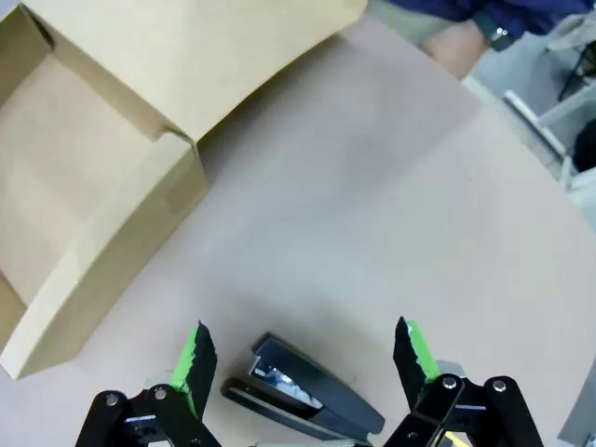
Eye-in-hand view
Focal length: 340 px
Q: How far is it from the surface at (536, 166) over to the stapler near (303, 392)?
A: A straight line from the surface at (536, 166) to the stapler near (303, 392) would be 33.8cm long.
Q: depth from camera for the surface at (525, 63)
A: The camera depth at the surface at (525, 63) is 150.5cm.
Q: How far from the camera would you say the stapler near (303, 392) is?
A: The camera sees the stapler near (303, 392) at a depth of 22.5cm.
Q: Give the depth of the surface at (560, 174) relative to the camera.
A: The distance from the camera to the surface at (560, 174) is 140.6cm.
